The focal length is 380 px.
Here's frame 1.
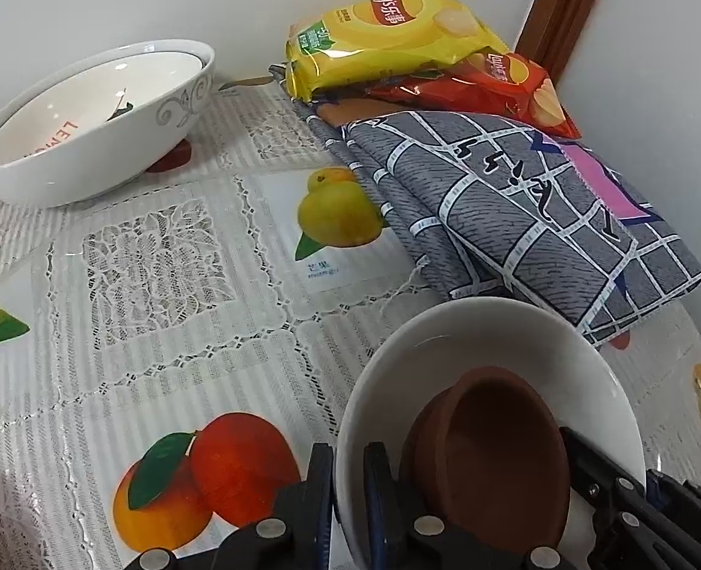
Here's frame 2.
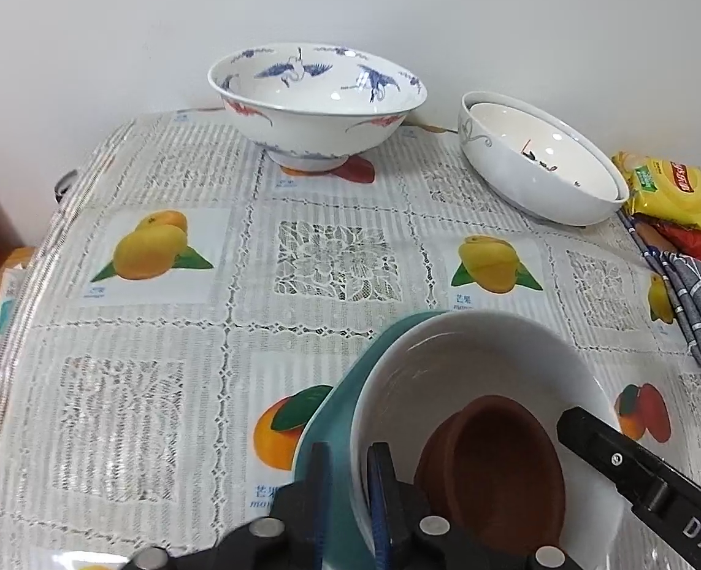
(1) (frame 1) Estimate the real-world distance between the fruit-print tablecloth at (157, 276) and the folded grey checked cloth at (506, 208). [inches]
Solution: 7.0 inches
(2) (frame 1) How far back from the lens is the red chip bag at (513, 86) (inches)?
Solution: 11.5 inches
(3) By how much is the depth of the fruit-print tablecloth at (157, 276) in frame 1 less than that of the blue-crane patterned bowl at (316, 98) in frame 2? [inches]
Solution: 6.8 inches
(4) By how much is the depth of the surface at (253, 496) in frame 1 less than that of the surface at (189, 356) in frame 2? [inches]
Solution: 2.5 inches
